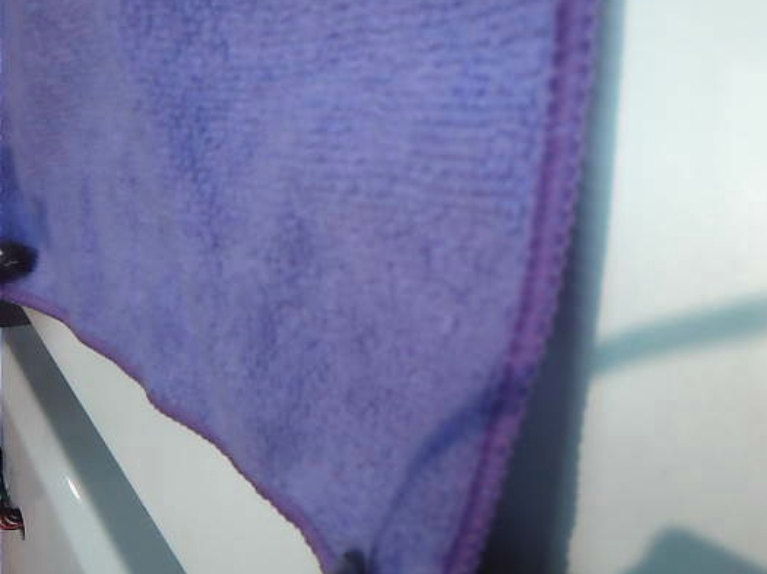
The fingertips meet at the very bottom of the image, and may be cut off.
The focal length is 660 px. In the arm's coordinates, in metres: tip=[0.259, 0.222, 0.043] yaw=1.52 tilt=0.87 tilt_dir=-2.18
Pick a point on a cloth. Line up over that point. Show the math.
Cloth: at (292, 208)
Spot straight below the gripper: (442, 538)
Offset right in the picture ≈ -0.038 m
Offset up in the picture ≈ 0.048 m
Picture right, in the arm's axes = (cos(yaw), sin(yaw)) = (cos(1.52), sin(1.52)) = (0.051, 0.999)
Picture up, in the arm's axes = (-sin(yaw), cos(yaw)) = (-0.999, 0.051)
Move = offset right * picture right + offset up * picture up = -0.038 * (0.051, 0.999) + 0.048 * (-0.999, 0.051) = (-0.050, -0.036) m
New position = tip + move = (0.259, 0.222) + (-0.050, -0.036) = (0.209, 0.186) m
Length of the move = sqrt((-0.050)^2 + (-0.036)^2) = 0.062 m
Lined up before the move (within 0.02 m)? 0.062 >= 0.02, so no
